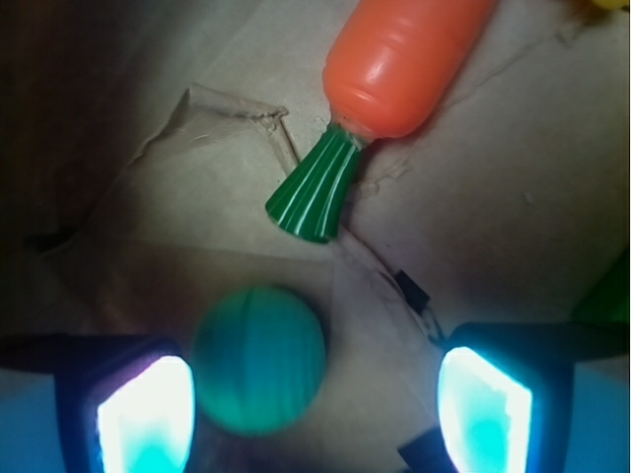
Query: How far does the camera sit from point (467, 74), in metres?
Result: Its depth is about 0.086 m.
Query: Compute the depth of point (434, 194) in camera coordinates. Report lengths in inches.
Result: Estimated at 3.8 in.
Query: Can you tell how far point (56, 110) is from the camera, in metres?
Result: Around 0.099 m.
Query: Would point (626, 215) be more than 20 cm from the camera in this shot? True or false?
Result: False.
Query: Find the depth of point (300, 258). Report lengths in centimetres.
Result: It's roughly 11.1 cm from the lens.
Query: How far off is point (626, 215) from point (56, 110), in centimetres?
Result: Close to 17.7 cm.
